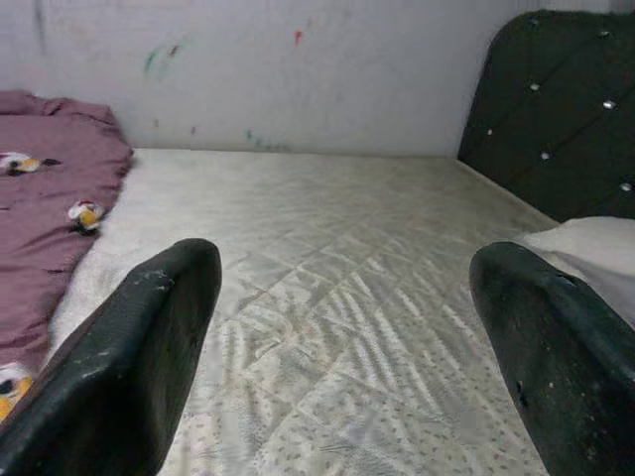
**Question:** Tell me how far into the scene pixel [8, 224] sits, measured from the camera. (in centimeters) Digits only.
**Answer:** 76.8

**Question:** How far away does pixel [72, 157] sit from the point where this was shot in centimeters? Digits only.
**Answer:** 103.4

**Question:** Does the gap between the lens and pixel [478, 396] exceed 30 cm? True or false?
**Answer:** true

